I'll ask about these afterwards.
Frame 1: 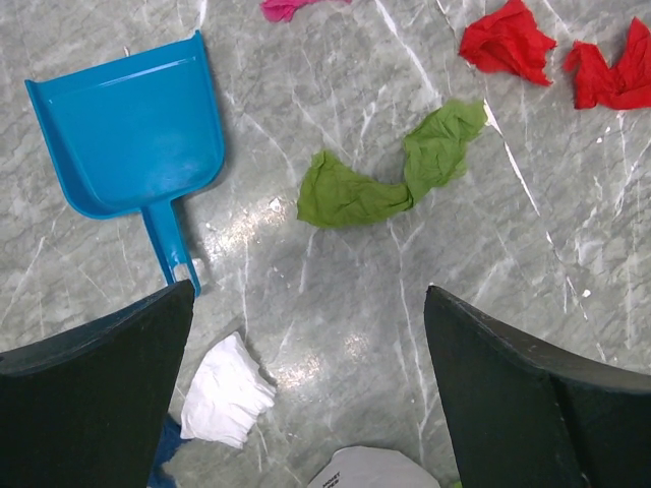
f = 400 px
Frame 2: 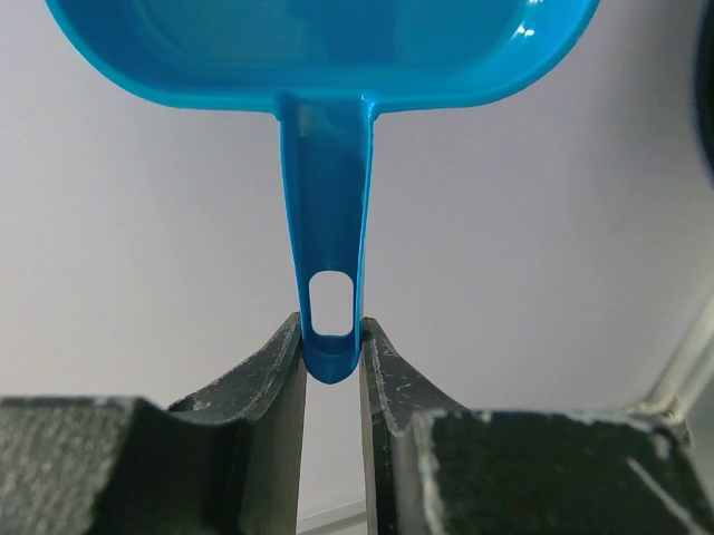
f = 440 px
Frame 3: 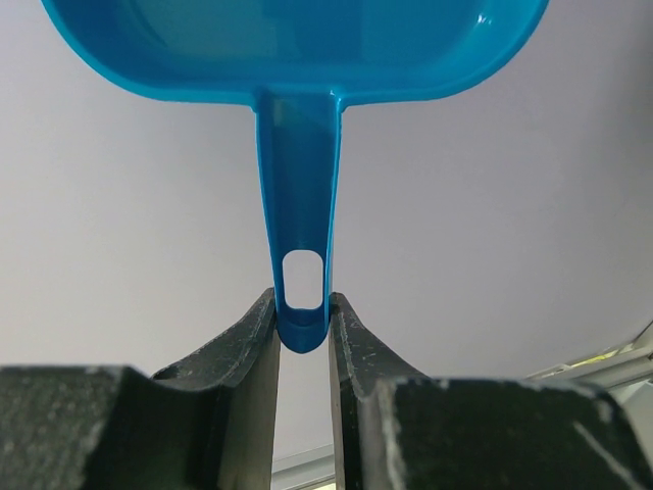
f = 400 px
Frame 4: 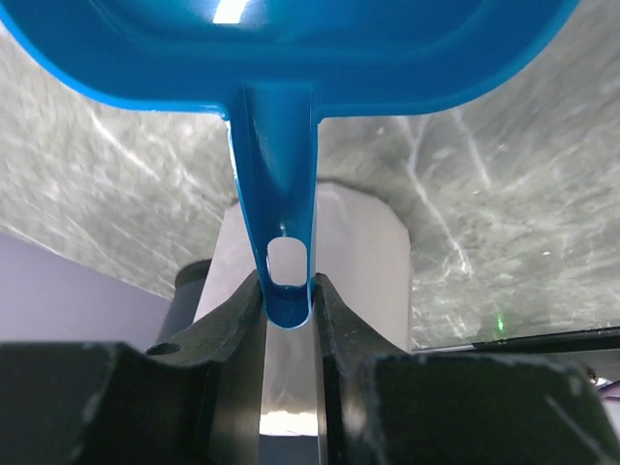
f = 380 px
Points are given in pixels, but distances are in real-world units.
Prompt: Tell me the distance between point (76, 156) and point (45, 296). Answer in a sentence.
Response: It comes to 24.8cm.

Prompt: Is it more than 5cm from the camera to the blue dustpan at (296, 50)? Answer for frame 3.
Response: Yep.

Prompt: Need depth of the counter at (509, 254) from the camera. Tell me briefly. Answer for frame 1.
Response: Approximately 31.2cm.

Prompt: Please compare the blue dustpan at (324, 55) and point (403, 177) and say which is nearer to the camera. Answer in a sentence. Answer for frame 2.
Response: The nearer one is the blue dustpan at (324, 55).

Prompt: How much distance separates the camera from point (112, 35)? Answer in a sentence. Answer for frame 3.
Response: I'd estimate 9.5cm.

